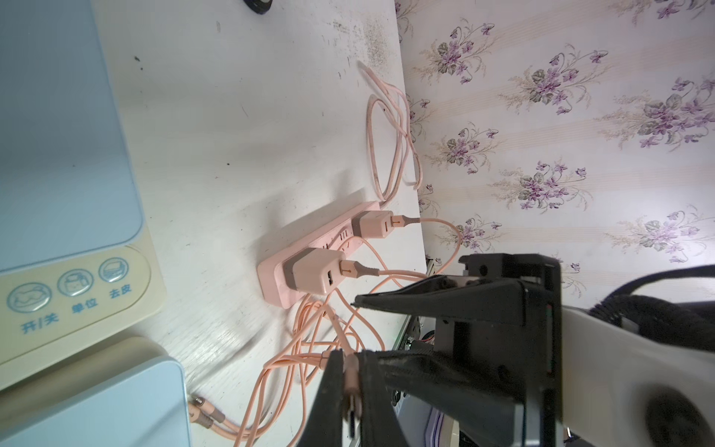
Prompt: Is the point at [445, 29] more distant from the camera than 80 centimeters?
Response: nope

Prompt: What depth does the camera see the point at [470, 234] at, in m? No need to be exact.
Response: 0.74

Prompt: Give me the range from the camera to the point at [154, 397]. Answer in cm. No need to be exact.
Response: 14

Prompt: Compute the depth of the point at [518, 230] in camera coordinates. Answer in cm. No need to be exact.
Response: 68

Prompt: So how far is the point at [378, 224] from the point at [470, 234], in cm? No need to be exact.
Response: 53

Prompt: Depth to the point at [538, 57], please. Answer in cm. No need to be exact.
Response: 54

